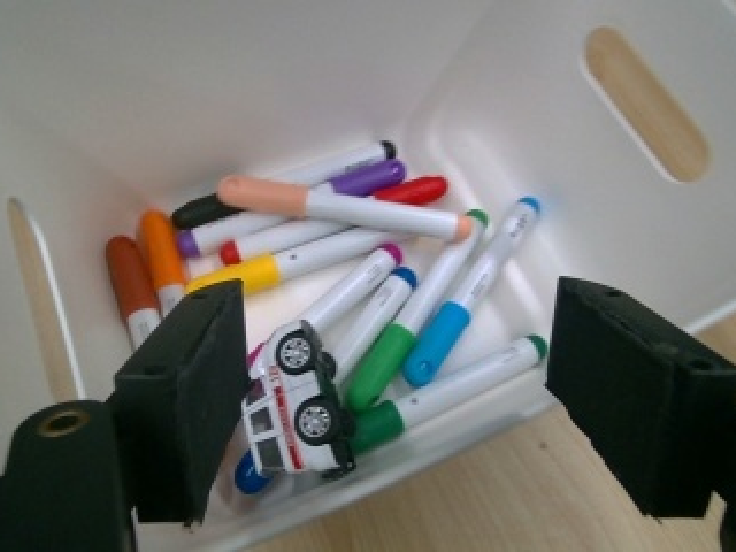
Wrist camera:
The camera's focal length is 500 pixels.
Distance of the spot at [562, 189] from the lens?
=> About 273 millimetres
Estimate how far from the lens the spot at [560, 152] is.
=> About 267 millimetres
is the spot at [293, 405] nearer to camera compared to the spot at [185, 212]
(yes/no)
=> Yes
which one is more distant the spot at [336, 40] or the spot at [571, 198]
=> The spot at [571, 198]
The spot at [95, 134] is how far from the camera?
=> About 210 millimetres
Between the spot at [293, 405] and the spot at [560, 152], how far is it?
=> About 190 millimetres
